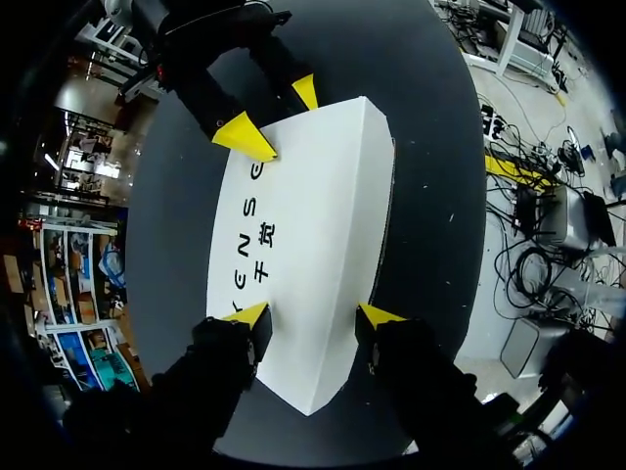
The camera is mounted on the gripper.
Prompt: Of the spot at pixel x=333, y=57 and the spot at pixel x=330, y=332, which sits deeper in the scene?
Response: spot at pixel x=333, y=57

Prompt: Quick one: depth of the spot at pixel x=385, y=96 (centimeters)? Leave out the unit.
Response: 16.2

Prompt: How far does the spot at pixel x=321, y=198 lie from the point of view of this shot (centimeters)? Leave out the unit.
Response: 10.9

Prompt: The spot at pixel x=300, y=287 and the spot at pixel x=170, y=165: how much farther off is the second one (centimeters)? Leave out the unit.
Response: 17.7

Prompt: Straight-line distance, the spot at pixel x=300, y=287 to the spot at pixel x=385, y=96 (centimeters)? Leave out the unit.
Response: 18.6

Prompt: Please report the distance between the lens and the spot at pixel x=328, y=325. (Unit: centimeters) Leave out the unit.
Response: 9.8

